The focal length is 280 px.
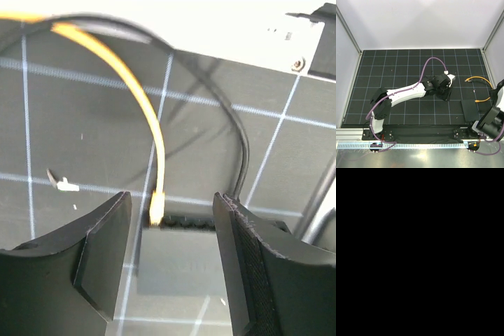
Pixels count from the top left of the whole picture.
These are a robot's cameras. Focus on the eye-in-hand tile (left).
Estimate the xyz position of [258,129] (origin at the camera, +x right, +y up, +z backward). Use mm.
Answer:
(83, 36, -249)

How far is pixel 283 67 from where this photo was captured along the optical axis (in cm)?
22.5

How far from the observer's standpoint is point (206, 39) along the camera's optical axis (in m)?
0.211

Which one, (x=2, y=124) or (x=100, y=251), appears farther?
(x=2, y=124)

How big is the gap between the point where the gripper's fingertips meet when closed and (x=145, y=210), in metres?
0.142

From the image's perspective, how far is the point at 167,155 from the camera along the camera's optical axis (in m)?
0.257

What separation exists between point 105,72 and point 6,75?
76 mm

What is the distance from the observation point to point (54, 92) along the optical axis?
224 mm

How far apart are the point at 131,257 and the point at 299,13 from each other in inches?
11.42

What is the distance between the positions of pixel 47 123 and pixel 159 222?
0.137m

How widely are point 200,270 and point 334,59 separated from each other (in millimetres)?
241

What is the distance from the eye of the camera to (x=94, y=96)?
227 millimetres

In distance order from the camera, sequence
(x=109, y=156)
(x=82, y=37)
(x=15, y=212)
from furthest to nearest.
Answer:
(x=15, y=212) > (x=109, y=156) > (x=82, y=37)

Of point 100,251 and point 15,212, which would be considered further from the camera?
point 15,212

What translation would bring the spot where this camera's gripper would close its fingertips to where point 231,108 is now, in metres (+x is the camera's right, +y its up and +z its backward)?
(0.053, 0.069, -0.086)

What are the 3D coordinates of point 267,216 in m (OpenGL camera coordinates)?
(0.111, -0.054, -0.301)

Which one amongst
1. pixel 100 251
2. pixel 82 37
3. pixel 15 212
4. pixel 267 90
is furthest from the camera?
pixel 15 212

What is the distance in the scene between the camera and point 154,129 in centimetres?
23.5

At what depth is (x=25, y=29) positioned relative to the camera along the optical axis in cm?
20.0

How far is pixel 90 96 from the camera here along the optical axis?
22.7 cm

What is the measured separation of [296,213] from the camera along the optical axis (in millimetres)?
301

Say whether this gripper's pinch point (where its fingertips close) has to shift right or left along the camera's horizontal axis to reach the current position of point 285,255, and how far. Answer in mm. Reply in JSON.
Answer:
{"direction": "right", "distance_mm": 28}

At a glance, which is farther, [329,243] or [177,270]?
[329,243]

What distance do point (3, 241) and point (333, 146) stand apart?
1.168ft

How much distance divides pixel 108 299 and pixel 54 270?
5.6cm

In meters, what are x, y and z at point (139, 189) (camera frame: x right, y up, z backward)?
(-0.029, -0.022, -0.274)

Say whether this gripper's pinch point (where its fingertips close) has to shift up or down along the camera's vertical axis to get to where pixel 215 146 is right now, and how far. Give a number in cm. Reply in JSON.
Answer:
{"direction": "up", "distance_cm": 3.8}
